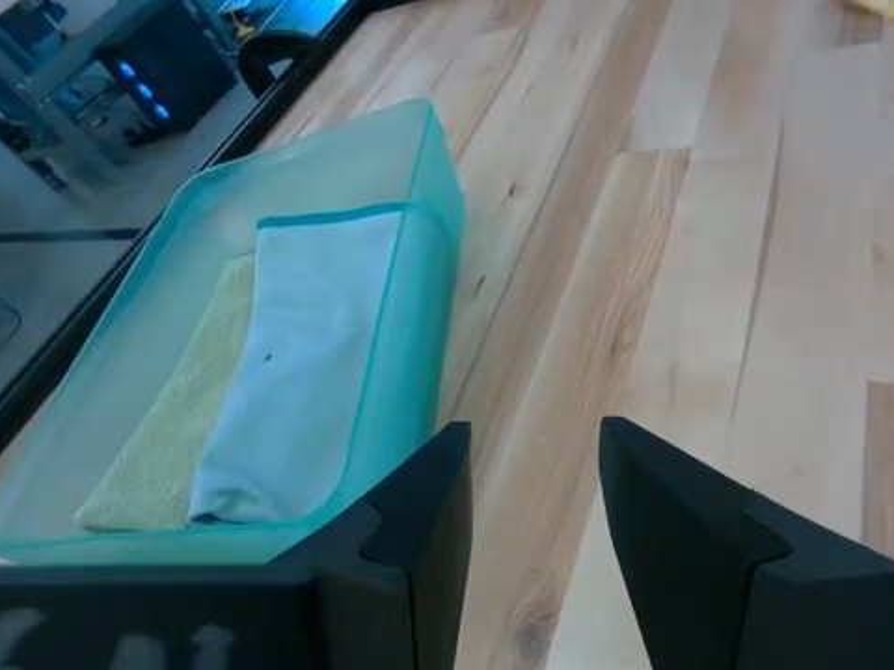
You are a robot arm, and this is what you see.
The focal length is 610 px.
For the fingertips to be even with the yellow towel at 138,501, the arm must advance 123 mm.
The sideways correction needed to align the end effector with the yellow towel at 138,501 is 157 mm to the left.
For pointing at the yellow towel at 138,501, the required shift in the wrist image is down.
